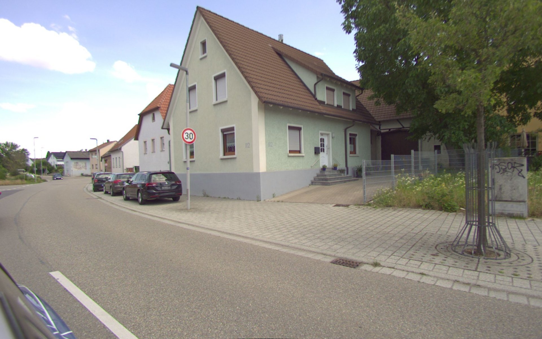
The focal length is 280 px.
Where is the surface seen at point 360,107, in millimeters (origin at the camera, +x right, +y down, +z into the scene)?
(6681, -4231, 20095)

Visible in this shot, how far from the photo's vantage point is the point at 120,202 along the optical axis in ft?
44.9

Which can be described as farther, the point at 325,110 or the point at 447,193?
the point at 325,110

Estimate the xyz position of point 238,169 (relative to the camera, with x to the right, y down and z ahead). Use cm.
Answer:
(-133, 7, 1342)

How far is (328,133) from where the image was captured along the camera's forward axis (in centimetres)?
1659

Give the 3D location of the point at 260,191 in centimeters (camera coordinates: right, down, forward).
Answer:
(-29, 96, 1235)

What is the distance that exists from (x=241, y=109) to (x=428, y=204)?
8.49 m

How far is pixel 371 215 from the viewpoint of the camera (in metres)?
7.94

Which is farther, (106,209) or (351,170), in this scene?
(351,170)

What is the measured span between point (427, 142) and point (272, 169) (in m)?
20.3

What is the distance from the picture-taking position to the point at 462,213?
7.67 m

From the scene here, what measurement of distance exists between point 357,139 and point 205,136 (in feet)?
33.5

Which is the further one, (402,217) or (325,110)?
(325,110)

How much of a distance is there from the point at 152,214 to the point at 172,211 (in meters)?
0.67

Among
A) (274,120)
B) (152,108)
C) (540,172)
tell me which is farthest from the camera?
(152,108)

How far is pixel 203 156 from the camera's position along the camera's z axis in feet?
50.8

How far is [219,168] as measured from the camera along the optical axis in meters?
14.5

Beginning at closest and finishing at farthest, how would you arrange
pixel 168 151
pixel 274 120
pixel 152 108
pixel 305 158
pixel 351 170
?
pixel 274 120
pixel 305 158
pixel 351 170
pixel 168 151
pixel 152 108

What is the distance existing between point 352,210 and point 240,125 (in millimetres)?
6673

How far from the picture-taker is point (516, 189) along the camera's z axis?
7.14 metres

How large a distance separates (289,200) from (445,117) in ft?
40.7

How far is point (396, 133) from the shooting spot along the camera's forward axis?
2814 cm

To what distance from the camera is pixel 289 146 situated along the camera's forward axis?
14106 millimetres
